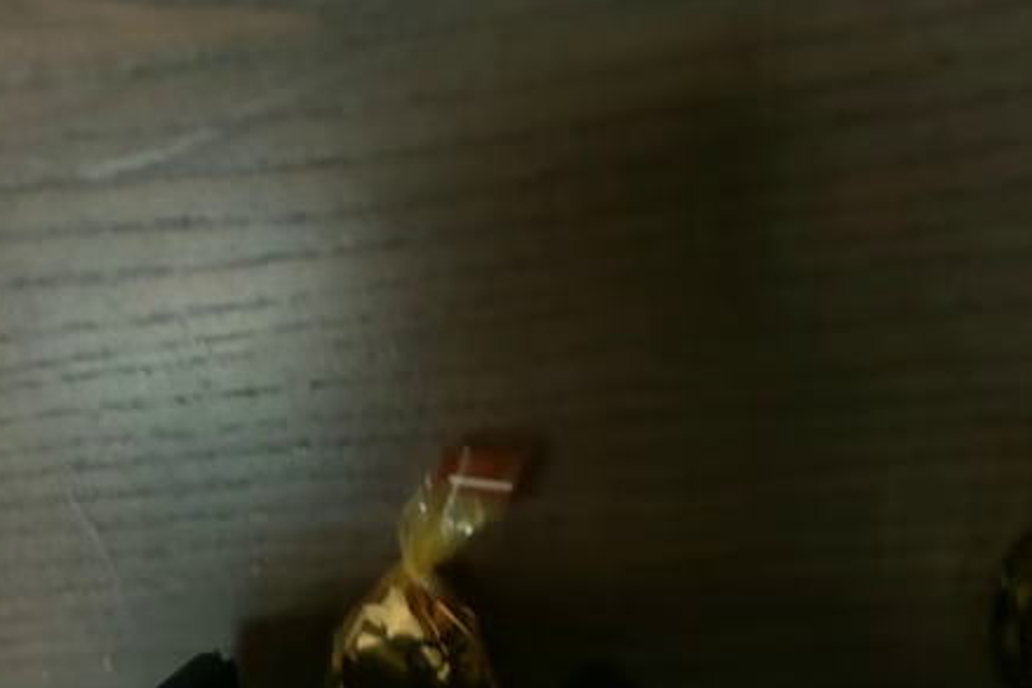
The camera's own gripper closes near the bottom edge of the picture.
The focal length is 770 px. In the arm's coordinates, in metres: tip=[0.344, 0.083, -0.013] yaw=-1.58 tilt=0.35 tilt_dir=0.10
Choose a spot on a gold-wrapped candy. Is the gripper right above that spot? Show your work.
Gold-wrapped candy: pixel (417, 677)
Where the gripper would land: (416, 661)
Error right in the picture ≈ 0.001 m
Error up in the picture ≈ 0.003 m
Picture right, in the arm's axes = (cos(yaw), sin(yaw)) = (cos(-1.58), sin(-1.58)) = (-0.009, -1.000)
Picture up, in the arm's axes = (-sin(yaw), cos(yaw)) = (1.000, -0.009)
Move = error right · picture right + error up · picture up = 0.001 · (-0.009, -1.000) + 0.003 · (1.000, -0.009) = (0.003, -0.001) m
Goal = tip + move = (0.344, 0.083) + (0.003, -0.001) = (0.347, 0.082) m
Distance to move = √(0.003² + (-0.001)²) = 0.003 m
Lined up (within 0.02 m)? 0.003 < 0.02, so yes
